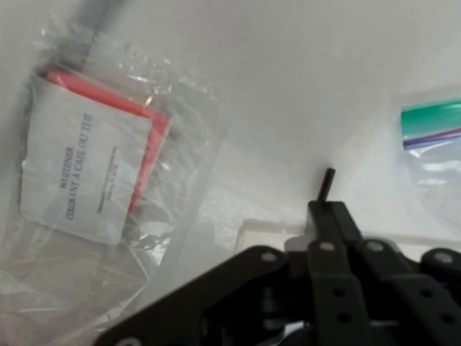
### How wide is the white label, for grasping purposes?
4 cm

